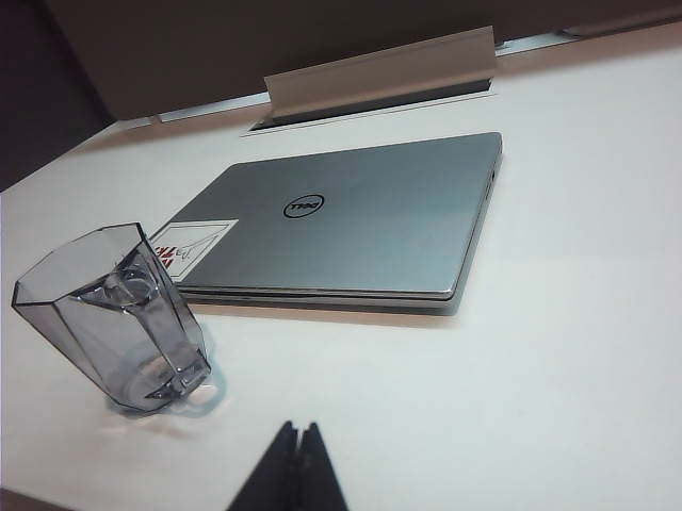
camera-to-point at column 401, row 363 distance: 11 inches
camera-to-point at column 449, row 241 distance: 13 inches
camera-to-point at column 480, row 213 distance: 14 inches
